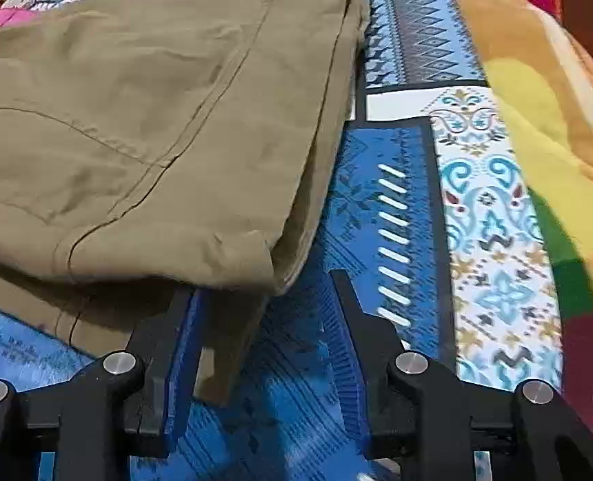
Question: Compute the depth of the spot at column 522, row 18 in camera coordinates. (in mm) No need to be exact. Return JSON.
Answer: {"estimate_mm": 272}

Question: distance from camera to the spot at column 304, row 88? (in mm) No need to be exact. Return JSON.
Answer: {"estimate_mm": 234}

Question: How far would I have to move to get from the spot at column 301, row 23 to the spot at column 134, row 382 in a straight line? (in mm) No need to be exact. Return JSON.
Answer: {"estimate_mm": 273}

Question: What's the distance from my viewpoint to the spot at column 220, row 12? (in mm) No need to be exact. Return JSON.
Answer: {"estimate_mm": 288}

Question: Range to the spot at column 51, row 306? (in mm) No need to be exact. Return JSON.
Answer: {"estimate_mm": 139}

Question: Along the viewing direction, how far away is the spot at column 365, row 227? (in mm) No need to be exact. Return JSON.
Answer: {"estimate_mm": 198}

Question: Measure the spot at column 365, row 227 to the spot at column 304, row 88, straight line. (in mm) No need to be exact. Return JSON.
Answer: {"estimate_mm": 93}

